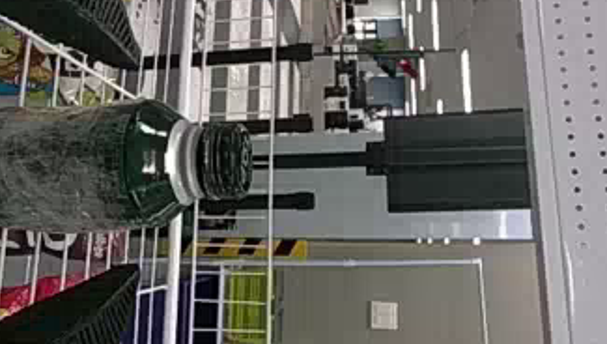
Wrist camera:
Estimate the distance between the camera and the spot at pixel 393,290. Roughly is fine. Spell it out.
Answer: One hundred ninety-four centimetres
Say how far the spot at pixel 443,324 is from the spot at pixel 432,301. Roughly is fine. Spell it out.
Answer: Eleven centimetres
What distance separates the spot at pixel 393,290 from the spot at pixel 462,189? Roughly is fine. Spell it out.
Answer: Eighty centimetres
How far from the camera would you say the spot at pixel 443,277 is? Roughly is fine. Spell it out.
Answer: One hundred ninety-one centimetres
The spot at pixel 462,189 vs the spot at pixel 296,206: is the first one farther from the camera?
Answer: No
